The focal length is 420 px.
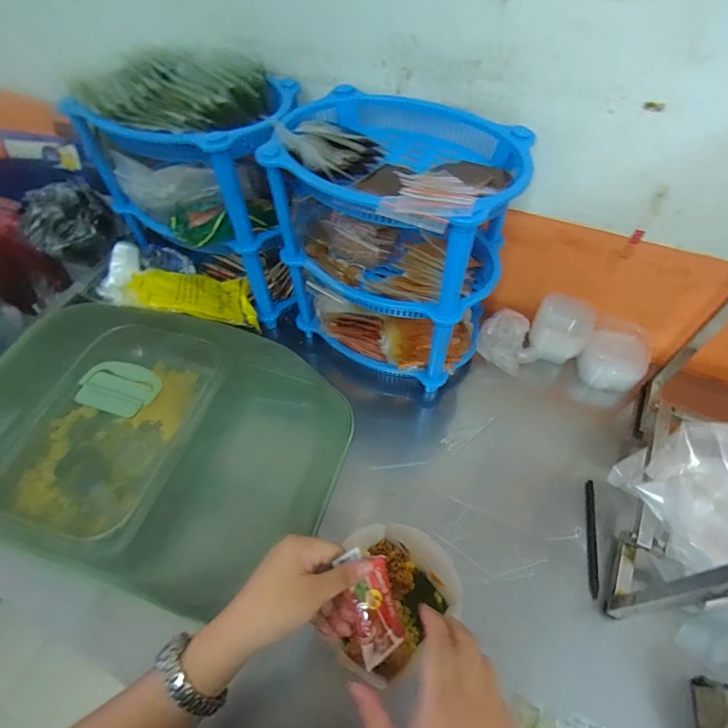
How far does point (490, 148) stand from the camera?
1.582 ft

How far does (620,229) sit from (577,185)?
8.3 centimetres

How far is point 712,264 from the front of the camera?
52.4 centimetres

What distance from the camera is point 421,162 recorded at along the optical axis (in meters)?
0.506

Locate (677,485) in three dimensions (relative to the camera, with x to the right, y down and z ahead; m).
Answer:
(0.324, 0.125, 0.434)

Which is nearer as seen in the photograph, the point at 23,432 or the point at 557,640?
the point at 557,640

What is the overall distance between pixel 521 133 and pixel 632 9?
129mm

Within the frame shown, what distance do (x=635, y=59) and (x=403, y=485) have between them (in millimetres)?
533

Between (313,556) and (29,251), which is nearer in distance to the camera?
(313,556)

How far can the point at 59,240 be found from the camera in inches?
23.67

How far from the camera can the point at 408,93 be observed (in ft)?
1.706

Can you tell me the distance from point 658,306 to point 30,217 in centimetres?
89.5

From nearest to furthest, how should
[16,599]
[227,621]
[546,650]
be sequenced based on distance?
[227,621], [546,650], [16,599]

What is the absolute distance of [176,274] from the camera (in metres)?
0.673

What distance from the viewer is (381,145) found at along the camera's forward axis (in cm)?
52.4

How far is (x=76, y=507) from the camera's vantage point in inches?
20.47

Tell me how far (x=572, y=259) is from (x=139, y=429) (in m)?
0.652

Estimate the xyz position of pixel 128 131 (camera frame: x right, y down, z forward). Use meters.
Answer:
(-0.284, -0.280, 0.505)

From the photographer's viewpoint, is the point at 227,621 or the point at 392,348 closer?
the point at 227,621

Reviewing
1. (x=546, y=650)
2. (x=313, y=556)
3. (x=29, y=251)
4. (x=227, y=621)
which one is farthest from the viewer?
(x=29, y=251)

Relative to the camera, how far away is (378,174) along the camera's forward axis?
48.9cm

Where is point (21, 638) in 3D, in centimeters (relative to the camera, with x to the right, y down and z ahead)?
(-95.1, 76.2, 116.4)

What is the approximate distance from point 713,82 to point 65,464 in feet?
2.750
